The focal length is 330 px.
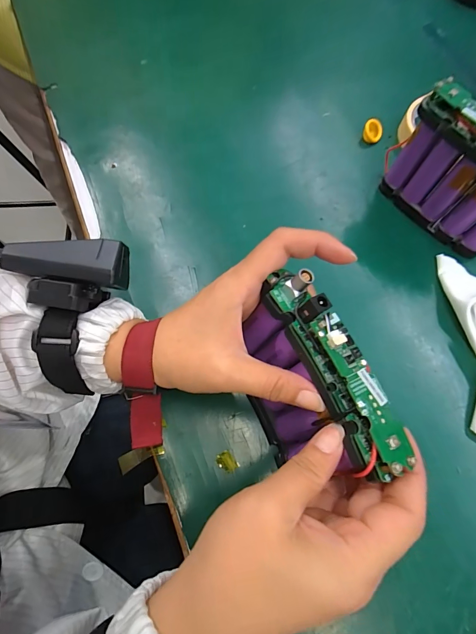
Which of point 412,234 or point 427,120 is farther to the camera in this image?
point 412,234

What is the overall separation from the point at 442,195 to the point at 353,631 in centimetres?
32.4

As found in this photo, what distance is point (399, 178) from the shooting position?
31.5 cm

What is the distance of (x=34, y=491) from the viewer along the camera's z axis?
28.2 centimetres

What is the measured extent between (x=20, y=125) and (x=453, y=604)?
959mm

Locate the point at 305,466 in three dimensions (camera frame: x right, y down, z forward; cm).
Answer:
(3.3, 7.5, 16.5)

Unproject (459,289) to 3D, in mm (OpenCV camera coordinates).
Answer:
(185, -22, 291)

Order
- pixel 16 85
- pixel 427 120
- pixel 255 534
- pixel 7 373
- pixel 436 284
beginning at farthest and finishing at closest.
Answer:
1. pixel 16 85
2. pixel 436 284
3. pixel 427 120
4. pixel 7 373
5. pixel 255 534

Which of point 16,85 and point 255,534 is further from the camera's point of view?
point 16,85

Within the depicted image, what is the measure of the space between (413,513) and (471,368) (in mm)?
167

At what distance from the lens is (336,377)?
0.570ft

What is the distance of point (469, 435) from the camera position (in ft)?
0.82

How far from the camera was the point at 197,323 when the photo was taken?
19.1 cm

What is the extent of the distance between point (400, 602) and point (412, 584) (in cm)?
1.3

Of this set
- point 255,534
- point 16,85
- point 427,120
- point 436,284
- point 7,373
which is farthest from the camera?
point 16,85

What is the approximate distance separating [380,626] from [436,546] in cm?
6.1

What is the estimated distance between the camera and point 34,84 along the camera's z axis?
603 millimetres

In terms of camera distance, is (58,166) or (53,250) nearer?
(53,250)

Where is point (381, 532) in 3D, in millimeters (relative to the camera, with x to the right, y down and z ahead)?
(61, 92, 141)

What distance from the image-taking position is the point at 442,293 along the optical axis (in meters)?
0.30

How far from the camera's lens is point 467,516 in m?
0.23

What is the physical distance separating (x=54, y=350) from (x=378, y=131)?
0.37m

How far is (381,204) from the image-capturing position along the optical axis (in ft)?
1.10
